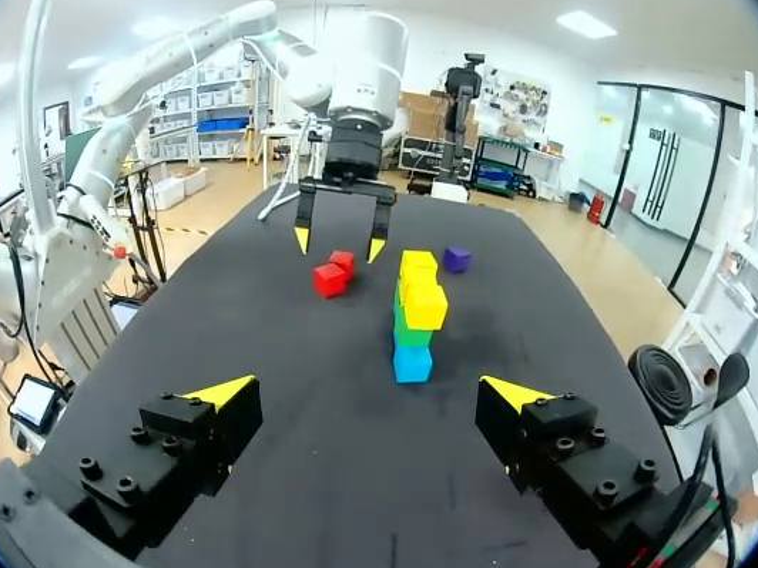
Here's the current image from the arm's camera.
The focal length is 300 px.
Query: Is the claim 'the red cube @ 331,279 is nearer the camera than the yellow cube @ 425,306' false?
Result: yes
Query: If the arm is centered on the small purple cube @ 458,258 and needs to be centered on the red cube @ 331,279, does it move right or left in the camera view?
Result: left
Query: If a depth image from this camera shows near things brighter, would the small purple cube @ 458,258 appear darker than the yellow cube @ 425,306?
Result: yes
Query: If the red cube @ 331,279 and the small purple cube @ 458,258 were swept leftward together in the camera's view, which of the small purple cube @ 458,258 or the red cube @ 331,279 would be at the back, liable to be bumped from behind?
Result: the small purple cube
